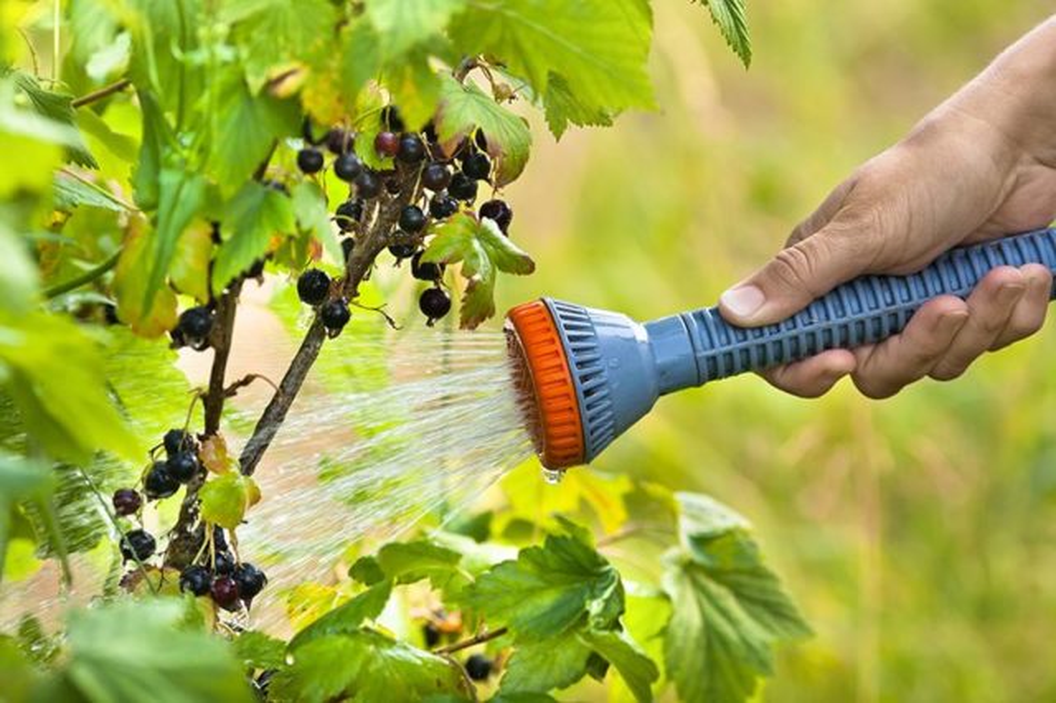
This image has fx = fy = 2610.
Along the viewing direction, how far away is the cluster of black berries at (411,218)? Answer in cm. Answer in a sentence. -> From the viewpoint of this photo, the cluster of black berries at (411,218) is 96.3 cm away.
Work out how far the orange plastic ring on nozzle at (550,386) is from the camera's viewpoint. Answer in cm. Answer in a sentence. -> From where the picture was taken, the orange plastic ring on nozzle at (550,386) is about 102.6 cm away.
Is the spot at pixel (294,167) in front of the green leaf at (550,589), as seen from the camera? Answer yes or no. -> yes
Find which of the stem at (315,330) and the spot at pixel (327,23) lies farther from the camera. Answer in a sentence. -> Out of the stem at (315,330) and the spot at pixel (327,23), the one further from the camera is the stem at (315,330).
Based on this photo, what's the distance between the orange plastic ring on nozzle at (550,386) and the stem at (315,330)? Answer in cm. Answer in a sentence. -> The segment joining the orange plastic ring on nozzle at (550,386) and the stem at (315,330) has a length of 10.1 cm.
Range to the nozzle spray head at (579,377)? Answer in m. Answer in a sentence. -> Relative to the camera, the nozzle spray head at (579,377) sits at a depth of 1.031 m.
